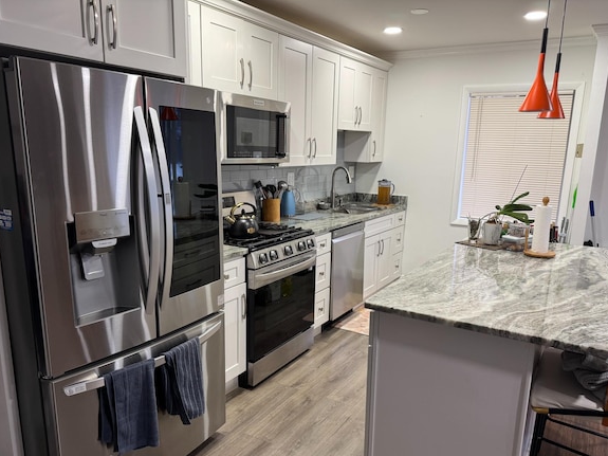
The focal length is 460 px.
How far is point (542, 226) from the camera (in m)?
2.779
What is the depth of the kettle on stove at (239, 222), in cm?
303.7
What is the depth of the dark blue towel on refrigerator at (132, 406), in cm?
185.4
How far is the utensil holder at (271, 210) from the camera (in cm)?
377.5
